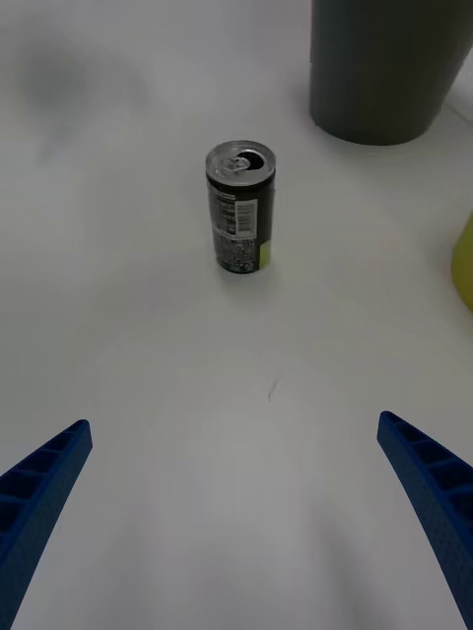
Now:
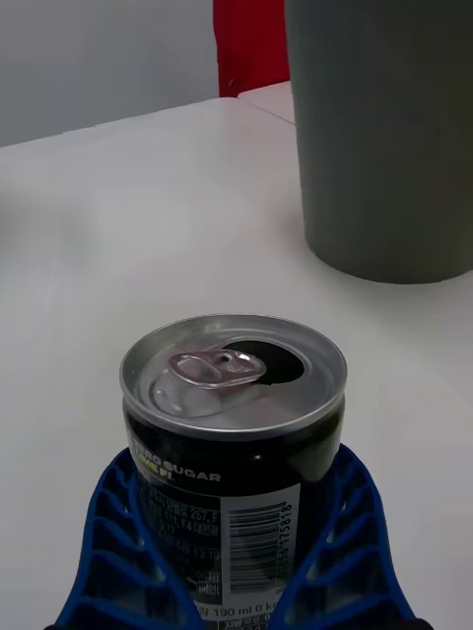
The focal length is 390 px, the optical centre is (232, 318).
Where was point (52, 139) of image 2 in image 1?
out of view
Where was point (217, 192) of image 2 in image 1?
[246, 62]
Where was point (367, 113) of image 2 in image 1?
[352, 18]
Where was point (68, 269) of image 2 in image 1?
[138, 113]
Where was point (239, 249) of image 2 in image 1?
[260, 111]
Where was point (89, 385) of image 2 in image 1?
[165, 184]
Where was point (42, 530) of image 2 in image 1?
[152, 242]
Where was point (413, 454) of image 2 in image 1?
[341, 228]
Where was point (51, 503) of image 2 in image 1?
[154, 233]
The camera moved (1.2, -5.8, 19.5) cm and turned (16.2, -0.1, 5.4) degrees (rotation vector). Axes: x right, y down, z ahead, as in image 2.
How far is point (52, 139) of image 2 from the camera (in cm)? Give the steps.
Match in image 1: out of view, so can't triangulate
Depth by eye ≈ 67.7 cm
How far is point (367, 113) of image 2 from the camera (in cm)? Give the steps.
Match in image 1: (352, 18)
Lens distortion: too large to triangulate
Depth by eye ≈ 22.5 cm
